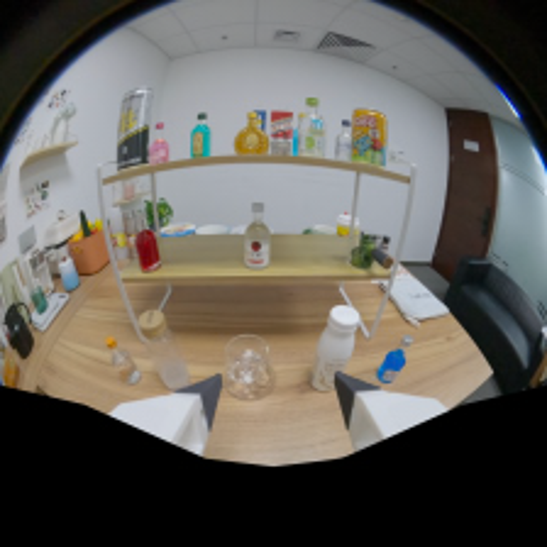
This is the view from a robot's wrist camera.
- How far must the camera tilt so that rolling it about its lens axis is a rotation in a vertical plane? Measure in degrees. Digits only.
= 29
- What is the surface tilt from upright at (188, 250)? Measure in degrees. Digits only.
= 90
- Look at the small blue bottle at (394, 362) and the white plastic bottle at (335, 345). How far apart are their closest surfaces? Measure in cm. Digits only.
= 8.9
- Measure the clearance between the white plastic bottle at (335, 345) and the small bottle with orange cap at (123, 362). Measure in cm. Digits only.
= 28.6
